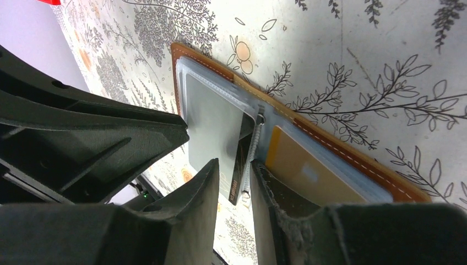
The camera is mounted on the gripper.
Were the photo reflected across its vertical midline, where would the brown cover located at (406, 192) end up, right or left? Left.
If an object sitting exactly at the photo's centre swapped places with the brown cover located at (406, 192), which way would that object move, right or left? Right.
